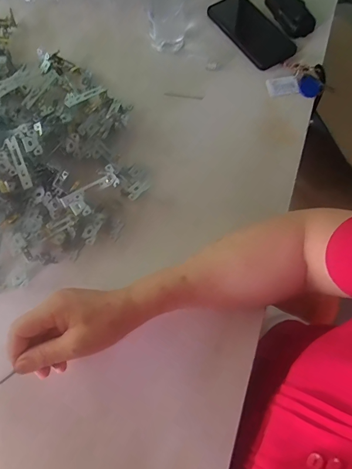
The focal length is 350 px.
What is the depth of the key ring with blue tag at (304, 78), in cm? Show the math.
Opposite edges: (266, 84), (333, 88)
Real size: about 11.1 cm
Apparent size = sqrt((333 - 266)^2 + (88 - 84)^2) = 67 px
Distance = focal length * real size / apparent size = 350 * 11.1 / 67 = 58.0 cm
